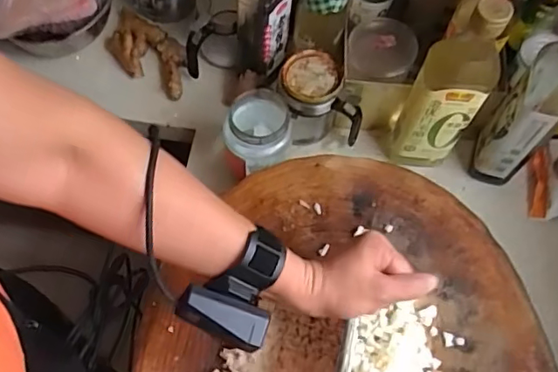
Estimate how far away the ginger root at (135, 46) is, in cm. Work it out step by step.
Edge pixels: (106, 39), (182, 83)
Physical span ≈ 12.4 cm
Apparent span = √((182 - 106)² + (83 - 39)²) = 88 px
Focal length ≈ 540 px
Distance = focal length × physical span / apparent span = 540 × 12.4 / 88 = 76.1 cm
